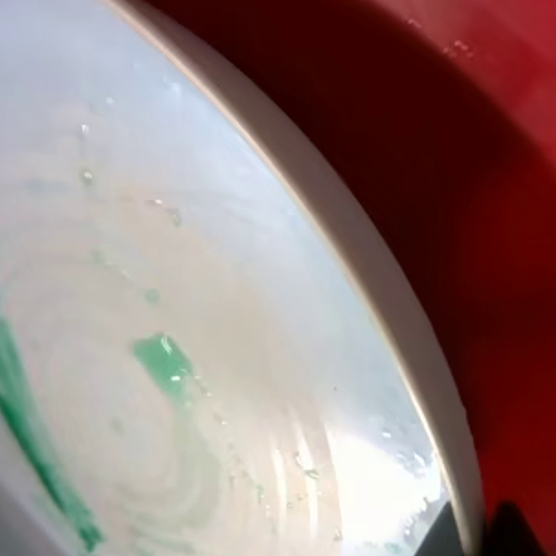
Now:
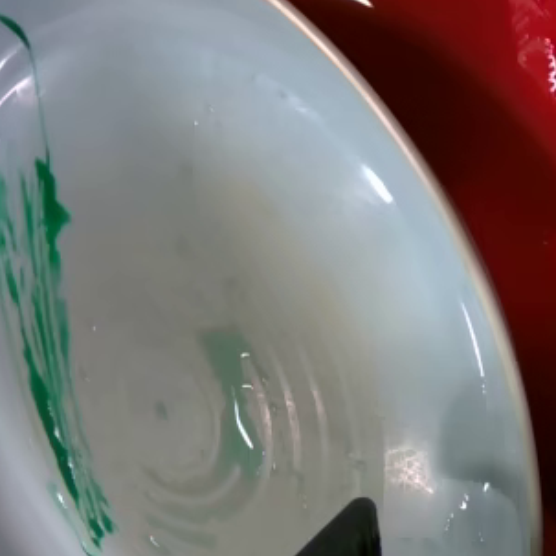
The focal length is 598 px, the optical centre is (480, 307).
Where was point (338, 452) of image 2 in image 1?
moved
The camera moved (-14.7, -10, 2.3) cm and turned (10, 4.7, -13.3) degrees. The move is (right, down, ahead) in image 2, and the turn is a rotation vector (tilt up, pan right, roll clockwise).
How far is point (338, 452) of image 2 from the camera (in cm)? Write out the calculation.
Same point in image 1: it moved, so can't triangulate
Estimated depth ≈ 11.2 cm
